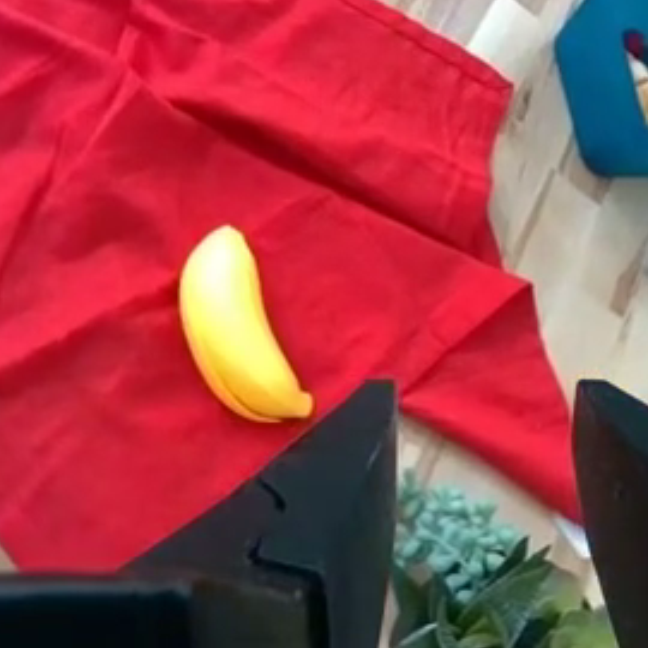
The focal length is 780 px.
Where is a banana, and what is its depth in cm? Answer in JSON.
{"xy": [234, 346], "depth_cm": 34.8}
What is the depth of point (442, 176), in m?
0.446
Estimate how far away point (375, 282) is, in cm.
41.8
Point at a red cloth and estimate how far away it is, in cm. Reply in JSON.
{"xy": [63, 78], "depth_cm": 36.6}
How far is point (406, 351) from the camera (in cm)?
41.5
